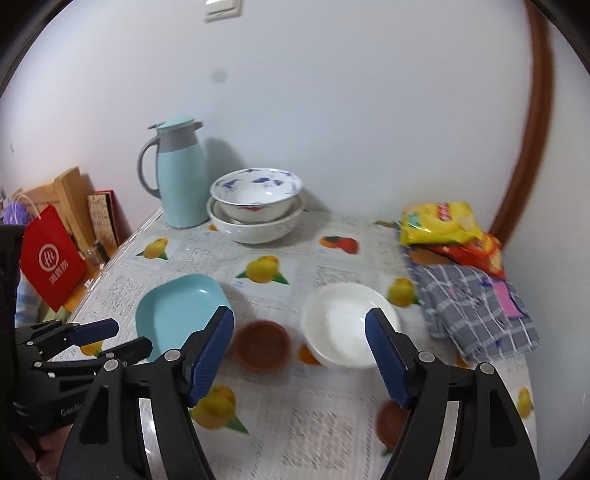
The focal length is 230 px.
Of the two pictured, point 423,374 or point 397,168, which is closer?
point 423,374

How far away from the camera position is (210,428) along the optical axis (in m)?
0.19

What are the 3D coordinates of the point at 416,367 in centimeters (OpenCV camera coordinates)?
(4.3, 4.2, 6.7)

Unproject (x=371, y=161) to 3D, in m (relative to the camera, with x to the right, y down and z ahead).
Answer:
(0.162, -0.204, 0.470)

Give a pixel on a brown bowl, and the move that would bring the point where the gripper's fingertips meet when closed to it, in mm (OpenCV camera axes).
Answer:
[262, 343], offset (-47, 77, 133)

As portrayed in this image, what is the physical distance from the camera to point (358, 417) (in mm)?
214

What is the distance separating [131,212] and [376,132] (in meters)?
0.80

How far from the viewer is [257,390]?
23.7cm

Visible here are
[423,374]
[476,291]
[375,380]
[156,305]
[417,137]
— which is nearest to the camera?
[423,374]

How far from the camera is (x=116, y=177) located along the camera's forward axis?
551mm

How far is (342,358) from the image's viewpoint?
0.824ft

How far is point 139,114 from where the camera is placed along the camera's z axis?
1.382 ft

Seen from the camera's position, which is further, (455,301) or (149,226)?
(149,226)

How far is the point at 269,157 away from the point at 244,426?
0.51 meters

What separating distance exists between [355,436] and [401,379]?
0.706 ft

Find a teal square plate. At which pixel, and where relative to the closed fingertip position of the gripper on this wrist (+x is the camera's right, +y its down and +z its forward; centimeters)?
(180, 313), offset (-17.6, 5.5, 16.5)

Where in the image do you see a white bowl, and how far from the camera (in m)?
[346,325], 0.307 m

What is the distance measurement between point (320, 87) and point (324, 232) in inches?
12.42

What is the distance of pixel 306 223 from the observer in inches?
19.97

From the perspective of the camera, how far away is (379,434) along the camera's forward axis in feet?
0.63
